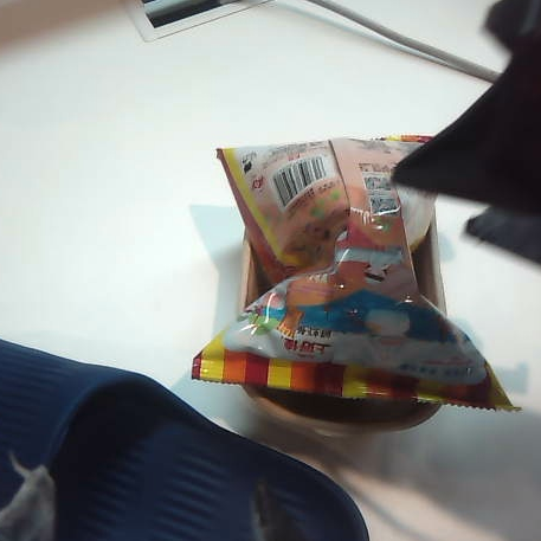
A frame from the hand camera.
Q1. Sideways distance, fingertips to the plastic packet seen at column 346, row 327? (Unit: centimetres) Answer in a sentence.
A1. The sideways correction needed to align the end effector with the plastic packet seen at column 346, row 327 is 7.2 cm to the right.

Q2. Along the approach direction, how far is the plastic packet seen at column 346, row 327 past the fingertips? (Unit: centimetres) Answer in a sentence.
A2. To be level with the plastic packet seen at column 346, row 327, the gripper must still advance 13.6 cm.

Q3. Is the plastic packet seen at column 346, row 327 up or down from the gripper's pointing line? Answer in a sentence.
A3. In gripper coordinates, the vertical direction toward the plastic packet seen at column 346, row 327 is down.

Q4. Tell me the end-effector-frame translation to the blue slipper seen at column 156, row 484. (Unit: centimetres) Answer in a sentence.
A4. The hand-frame displacement from the fingertips to the blue slipper seen at column 156, row 484 is 1.6 cm to the left, 15.3 cm down and 13.4 cm forward.

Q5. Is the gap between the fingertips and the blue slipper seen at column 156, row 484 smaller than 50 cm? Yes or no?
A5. Yes

